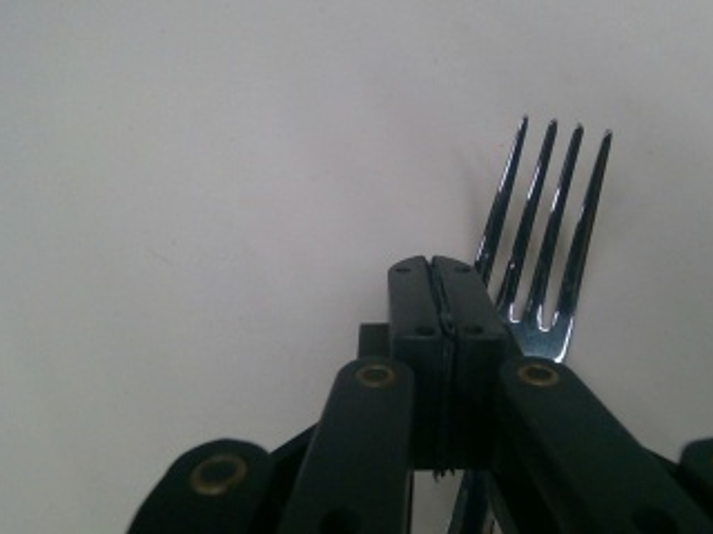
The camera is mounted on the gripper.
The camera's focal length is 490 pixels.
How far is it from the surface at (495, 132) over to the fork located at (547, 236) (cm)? about 3.0 centimeters
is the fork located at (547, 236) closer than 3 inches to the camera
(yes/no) no
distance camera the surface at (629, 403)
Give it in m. about 0.102 meters
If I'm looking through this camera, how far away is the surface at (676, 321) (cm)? about 10.3 centimeters
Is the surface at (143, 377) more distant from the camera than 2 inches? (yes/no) yes
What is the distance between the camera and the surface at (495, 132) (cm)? about 12.1 centimeters
